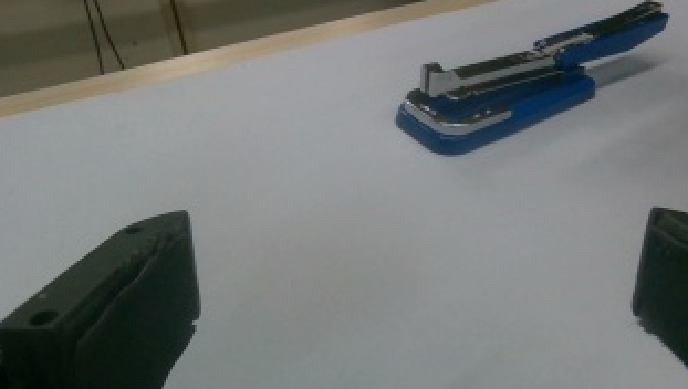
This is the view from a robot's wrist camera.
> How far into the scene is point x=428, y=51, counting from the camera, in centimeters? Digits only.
38.4
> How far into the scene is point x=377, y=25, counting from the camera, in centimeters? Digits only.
50.7
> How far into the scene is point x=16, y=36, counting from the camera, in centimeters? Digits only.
117.5
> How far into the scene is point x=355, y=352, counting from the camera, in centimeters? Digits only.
17.2
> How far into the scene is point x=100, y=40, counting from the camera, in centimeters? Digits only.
127.0
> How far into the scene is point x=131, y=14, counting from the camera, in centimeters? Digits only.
130.6
